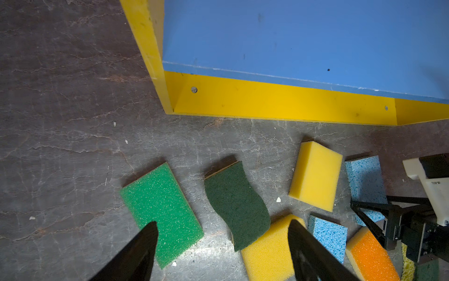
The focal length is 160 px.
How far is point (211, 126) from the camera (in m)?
0.265
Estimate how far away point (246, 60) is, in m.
0.131
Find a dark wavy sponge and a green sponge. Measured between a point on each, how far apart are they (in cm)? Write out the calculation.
Dark wavy sponge: at (235, 201), depth ≈ 23.7 cm
Green sponge: at (160, 206), depth ≈ 21.7 cm
Offset across the image ≈ 10.5 cm
Depth offset = 23.7 - 21.7 = 2.0 cm
Total distance = sqrt(offset across the image^2 + depth offset^2) = sqrt(10.5^2 + 2.0^2) = 10.7 cm
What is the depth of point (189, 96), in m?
0.249
